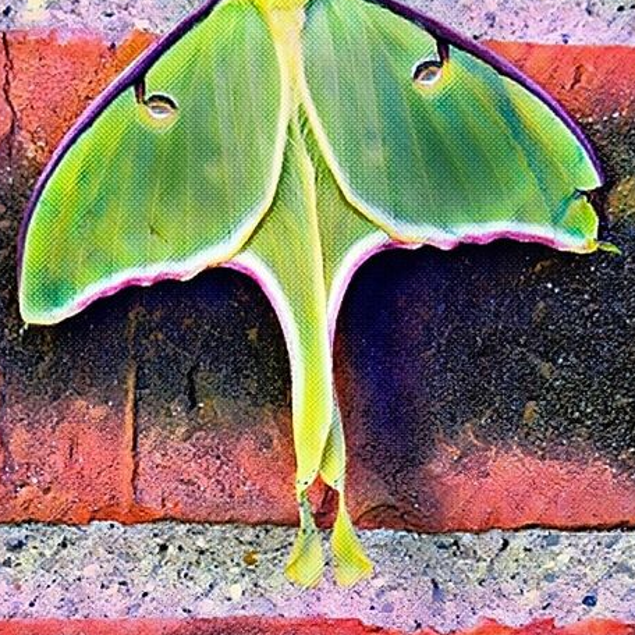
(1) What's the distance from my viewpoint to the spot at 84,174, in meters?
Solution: 0.231m
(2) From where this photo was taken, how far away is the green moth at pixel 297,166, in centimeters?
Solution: 23.2cm
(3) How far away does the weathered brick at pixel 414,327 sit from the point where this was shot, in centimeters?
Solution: 24.2cm
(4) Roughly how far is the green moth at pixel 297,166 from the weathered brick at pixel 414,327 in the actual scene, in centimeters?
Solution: 2.6cm
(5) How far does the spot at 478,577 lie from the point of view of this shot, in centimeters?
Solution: 24.4cm
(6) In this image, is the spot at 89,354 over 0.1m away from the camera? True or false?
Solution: true
